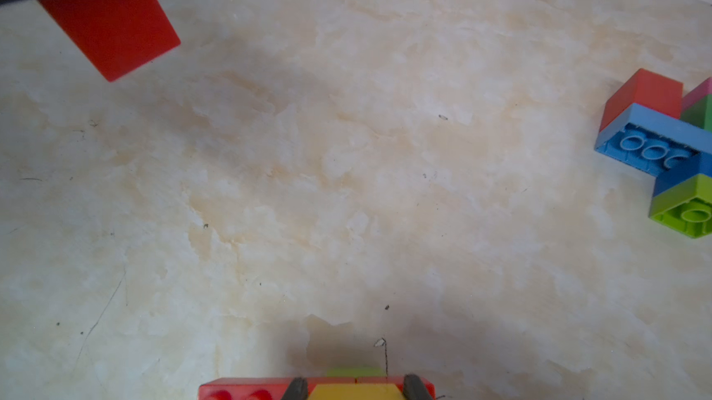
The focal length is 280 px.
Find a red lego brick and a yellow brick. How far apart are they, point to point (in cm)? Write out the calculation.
Red lego brick: pixel (122, 32), depth ≈ 10.2 cm
Yellow brick: pixel (332, 396), depth ≈ 8.1 cm
Offset across the image ≈ 13.9 cm
Depth offset = 10.2 - 8.1 = 2.1 cm
Total distance = √(offset across the image² + depth offset²) = √(13.9² + 2.1²) = 14.1 cm
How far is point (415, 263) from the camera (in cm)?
19.4
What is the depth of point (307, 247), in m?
0.20
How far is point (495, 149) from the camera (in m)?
0.23
